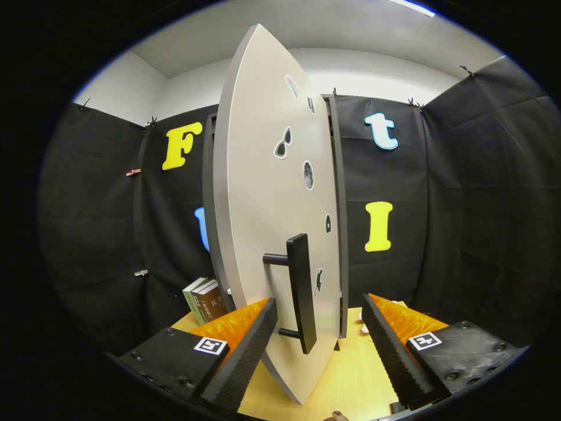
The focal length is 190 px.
I'd like the distance from the camera to the surface at x=351, y=209. Reply in plain English.
The estimated depth of the surface at x=351, y=209 from the camera is 948 mm.
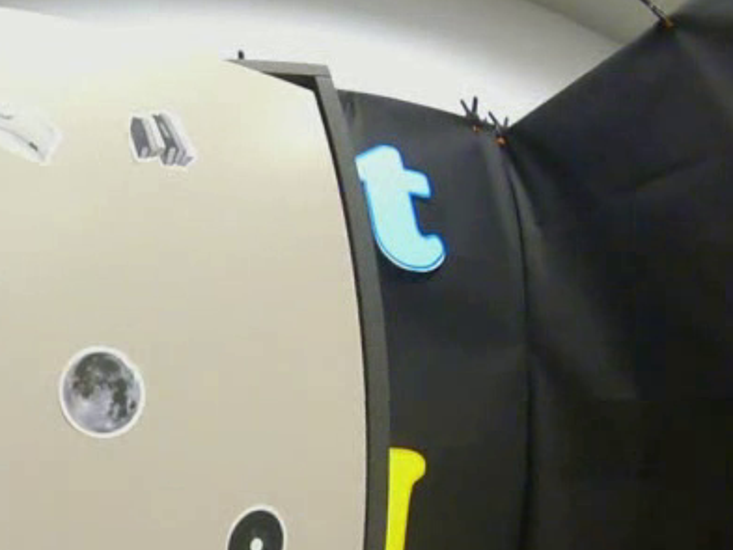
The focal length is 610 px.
I'd like the distance from the camera to the surface at x=484, y=463. Reply in plain English.
The estimated depth of the surface at x=484, y=463 from the camera is 1062 mm.
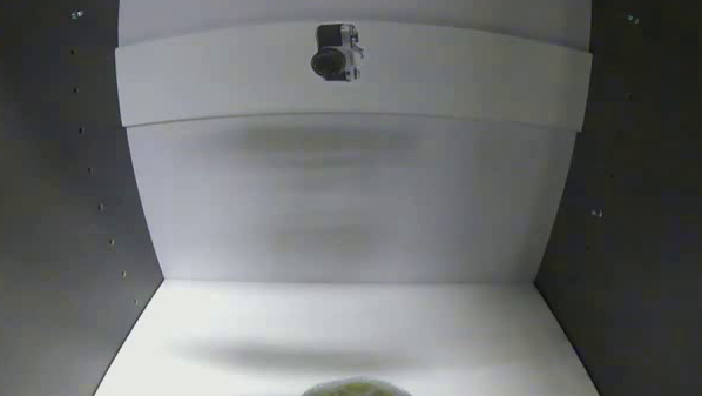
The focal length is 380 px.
I'd like the distance from the camera to the surface at x=571, y=146. Reply in plain English.
The estimated depth of the surface at x=571, y=146 from the camera is 254 mm.
